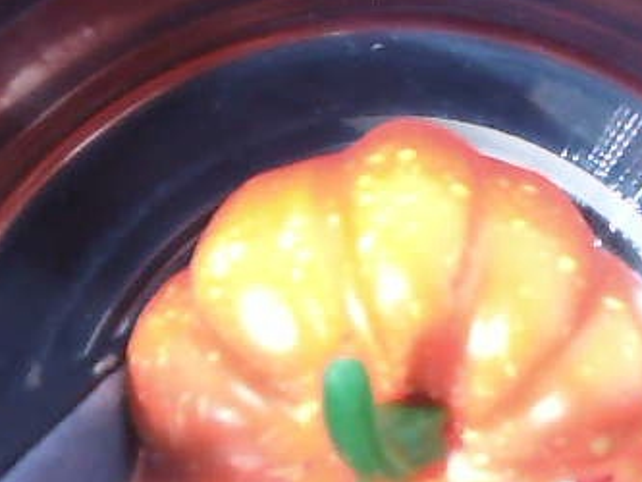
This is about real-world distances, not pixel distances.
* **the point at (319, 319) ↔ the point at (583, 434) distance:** 38 mm
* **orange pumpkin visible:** Yes
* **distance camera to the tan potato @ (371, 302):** Can't see any tan potato
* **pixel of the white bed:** No white bed visible
